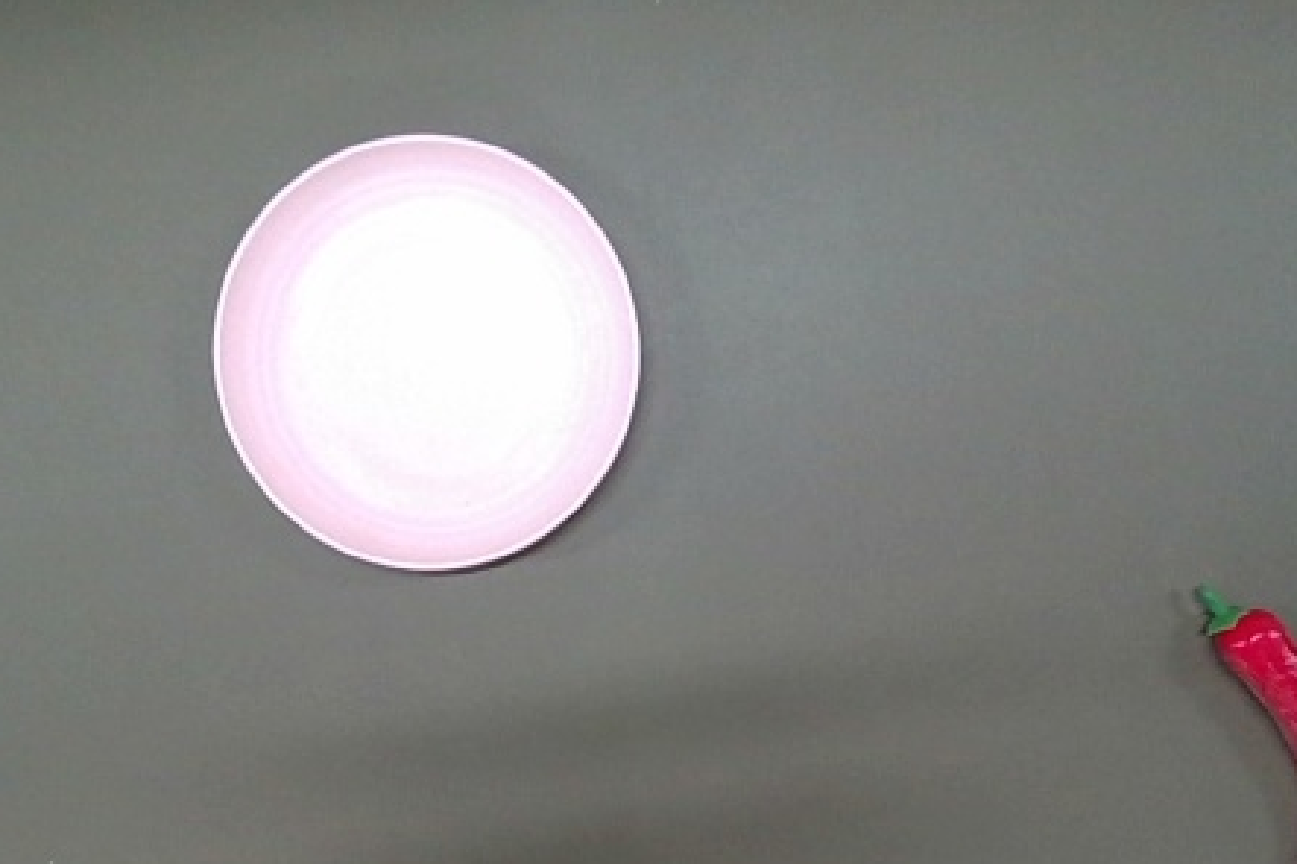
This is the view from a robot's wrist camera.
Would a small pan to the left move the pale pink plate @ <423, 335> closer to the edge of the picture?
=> no
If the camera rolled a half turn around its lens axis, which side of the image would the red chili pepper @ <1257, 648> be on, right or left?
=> left
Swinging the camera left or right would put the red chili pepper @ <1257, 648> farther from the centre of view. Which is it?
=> left
